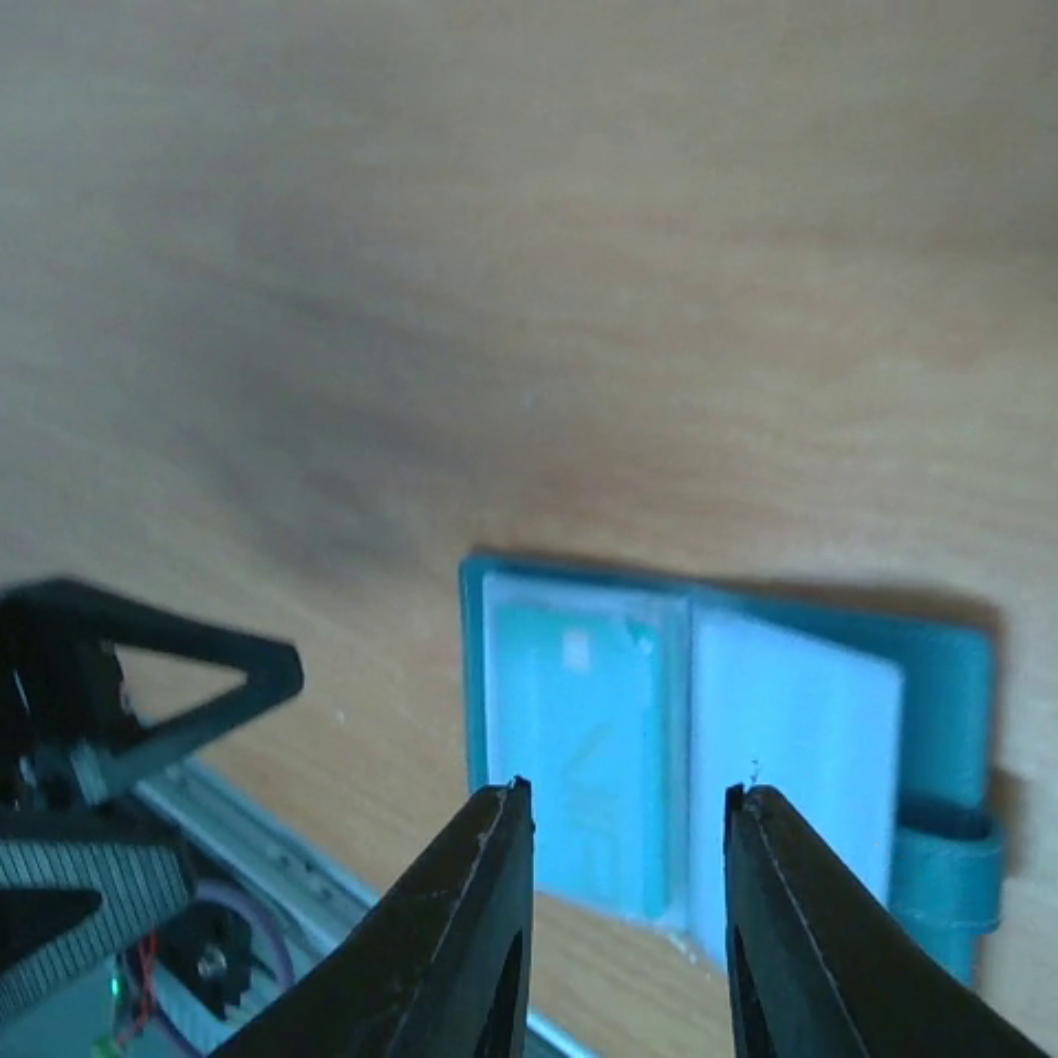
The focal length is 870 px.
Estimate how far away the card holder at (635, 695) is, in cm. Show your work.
Actual span ≈ 9.6 cm
Opposite edges: (702, 948), (749, 596)
Span in pixels = sqrt((749 - 702)^2 + (948 - 596)^2) = 355 px
Depth = focal length * actual span / span in pixels = 870 * 9.6 / 355 = 23.5 cm
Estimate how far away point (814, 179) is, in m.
0.196
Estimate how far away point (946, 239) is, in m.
0.182
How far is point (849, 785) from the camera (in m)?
0.188
